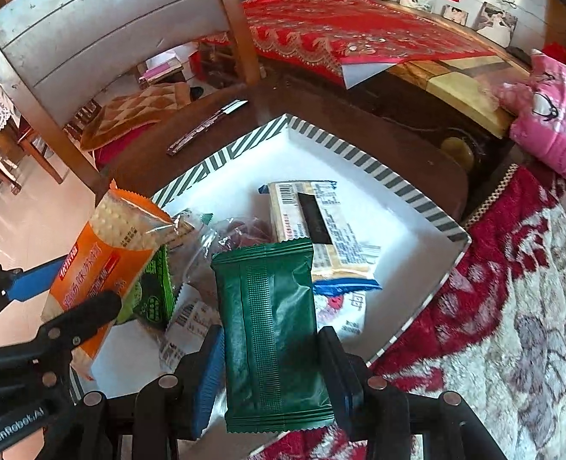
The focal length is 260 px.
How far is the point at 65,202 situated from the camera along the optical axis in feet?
3.430

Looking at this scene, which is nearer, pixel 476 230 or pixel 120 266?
pixel 120 266

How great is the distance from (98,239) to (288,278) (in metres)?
0.119

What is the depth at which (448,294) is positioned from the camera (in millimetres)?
194

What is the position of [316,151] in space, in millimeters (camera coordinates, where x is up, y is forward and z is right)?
(84, 269, 36)

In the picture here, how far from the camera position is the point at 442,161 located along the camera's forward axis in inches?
10.37

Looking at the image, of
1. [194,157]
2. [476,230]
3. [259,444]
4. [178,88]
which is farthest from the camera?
[178,88]

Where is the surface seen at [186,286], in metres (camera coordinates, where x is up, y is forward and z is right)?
(-0.036, 0.160, -0.063)

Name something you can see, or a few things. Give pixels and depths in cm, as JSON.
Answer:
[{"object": "dark green snack packet", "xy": [274, 336], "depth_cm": 11.0}, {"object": "lighter green packet", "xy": [152, 294], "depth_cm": 15.1}]

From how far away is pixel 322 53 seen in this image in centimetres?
52.0

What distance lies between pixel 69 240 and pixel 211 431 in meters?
1.236

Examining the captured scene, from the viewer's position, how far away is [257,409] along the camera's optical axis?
0.316ft

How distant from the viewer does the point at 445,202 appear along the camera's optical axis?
23.5cm

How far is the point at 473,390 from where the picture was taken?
142 millimetres

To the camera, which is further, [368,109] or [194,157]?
[368,109]

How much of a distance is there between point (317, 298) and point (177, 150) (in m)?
0.270

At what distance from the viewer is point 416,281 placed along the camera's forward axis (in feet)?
0.611

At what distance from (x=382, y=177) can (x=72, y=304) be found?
257mm
